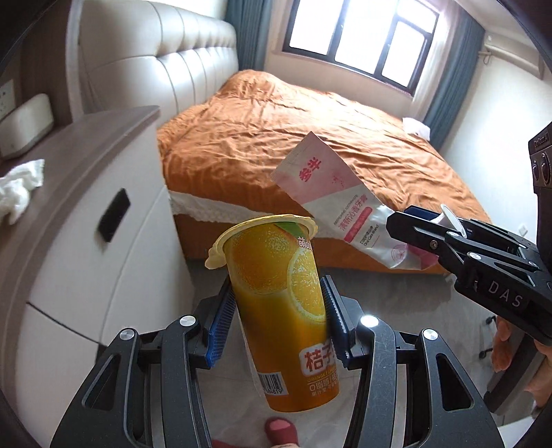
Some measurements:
Seen from the camera, the orange juice cup near (279,296) lies at a depth of 83 mm.
The point at (434,150) has a depth from the camera of 1415 mm.
The depth of the point at (138,235) is 301 mm.
